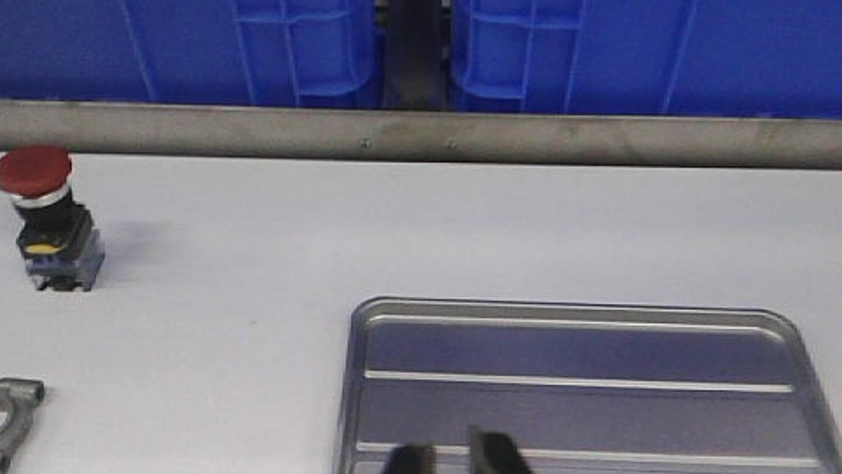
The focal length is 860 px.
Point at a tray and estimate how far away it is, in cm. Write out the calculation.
Pixel: (676, 429)
Opposite edges: (342, 422), (837, 438)
Size in pixels = √((837 - 342)² + (438 - 422)²) = 495 px
Physical size ≈ 23.5 cm
Distance from the camera = focal length × physical size / size in pixels = 860 × 23.5 / 495 = 40.8 cm
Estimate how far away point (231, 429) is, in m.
0.41
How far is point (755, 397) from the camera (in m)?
0.43
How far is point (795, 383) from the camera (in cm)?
43.7
